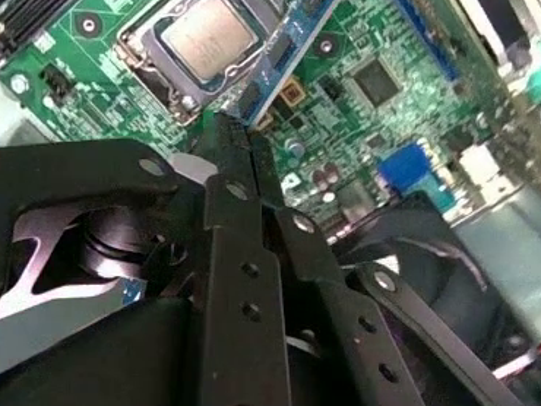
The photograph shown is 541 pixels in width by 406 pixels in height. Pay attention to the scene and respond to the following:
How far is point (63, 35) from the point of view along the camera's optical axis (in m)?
0.246

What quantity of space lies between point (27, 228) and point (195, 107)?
0.609 ft

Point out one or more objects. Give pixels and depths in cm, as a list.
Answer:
- motherboard [382, 78]: 27.5 cm

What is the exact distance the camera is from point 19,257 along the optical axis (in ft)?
0.309

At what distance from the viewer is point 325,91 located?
0.902 ft

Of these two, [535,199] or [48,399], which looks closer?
[48,399]

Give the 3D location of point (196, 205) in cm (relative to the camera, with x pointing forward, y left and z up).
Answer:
(12.1, 1.6, 0.0)

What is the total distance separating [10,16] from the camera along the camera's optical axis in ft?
0.768

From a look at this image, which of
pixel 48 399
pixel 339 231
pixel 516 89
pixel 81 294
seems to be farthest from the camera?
pixel 339 231

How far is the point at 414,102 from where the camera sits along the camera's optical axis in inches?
11.22

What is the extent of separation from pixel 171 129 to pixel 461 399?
200mm

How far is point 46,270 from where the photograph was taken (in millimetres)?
104

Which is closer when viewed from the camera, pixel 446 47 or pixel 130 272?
pixel 130 272

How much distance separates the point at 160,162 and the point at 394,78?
7.12 inches

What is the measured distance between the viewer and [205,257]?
0.096 metres

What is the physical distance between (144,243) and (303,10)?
0.107 metres

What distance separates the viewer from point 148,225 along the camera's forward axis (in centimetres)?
11.2

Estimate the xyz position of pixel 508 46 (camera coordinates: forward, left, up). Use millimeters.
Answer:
(202, -78, 52)
